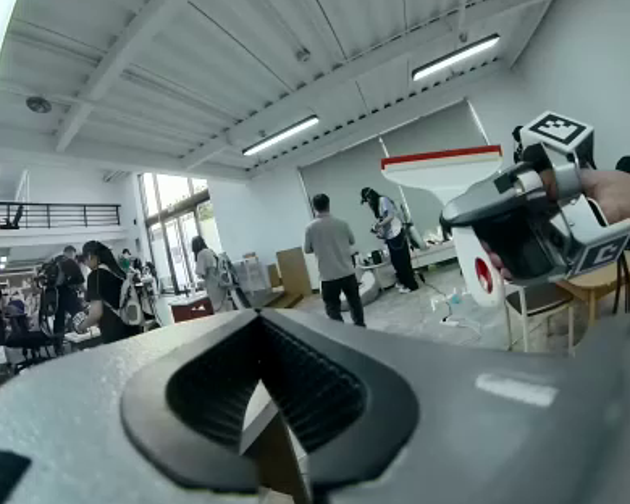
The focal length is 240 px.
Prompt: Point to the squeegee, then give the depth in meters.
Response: column 440, row 172, 0.28 m

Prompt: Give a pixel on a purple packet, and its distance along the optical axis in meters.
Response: This image doesn't seem to have a purple packet in it.

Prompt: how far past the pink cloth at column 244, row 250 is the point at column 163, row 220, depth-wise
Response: I can't tell, because I don't see any pink cloth.

